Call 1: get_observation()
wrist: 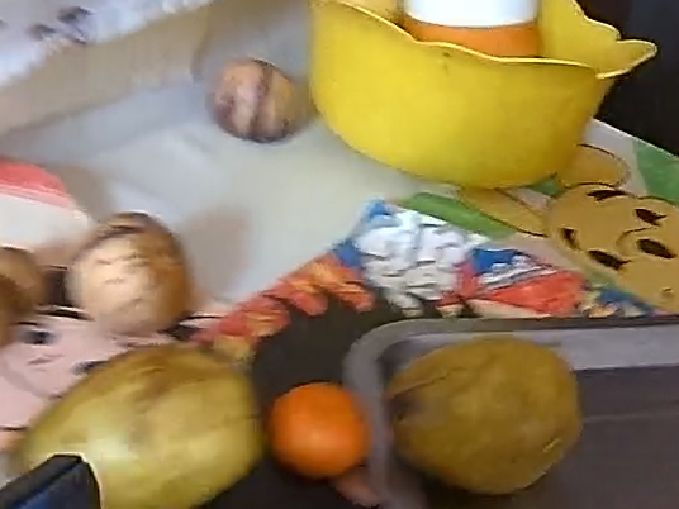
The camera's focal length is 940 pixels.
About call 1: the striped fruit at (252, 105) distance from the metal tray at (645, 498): 0.321 m.
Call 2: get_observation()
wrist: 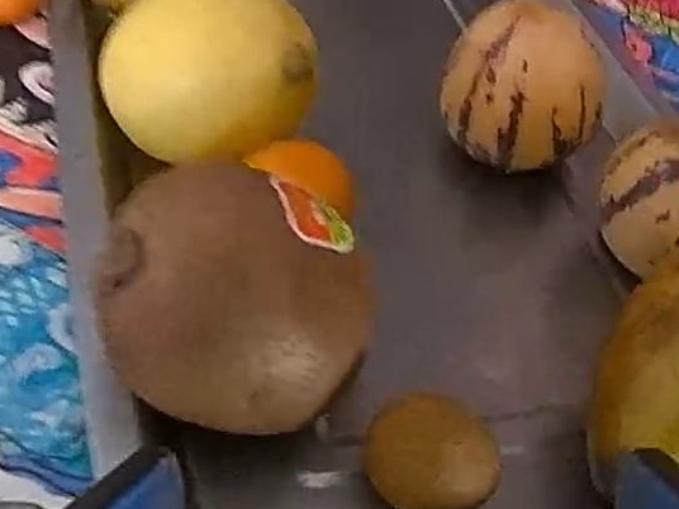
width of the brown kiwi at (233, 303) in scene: 0.056 m.
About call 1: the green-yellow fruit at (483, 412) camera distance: 0.297 m.
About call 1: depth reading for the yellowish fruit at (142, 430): 0.252 m.
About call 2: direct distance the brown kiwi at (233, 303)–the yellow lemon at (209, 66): 0.079 m.
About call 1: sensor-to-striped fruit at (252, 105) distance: 0.537 m.
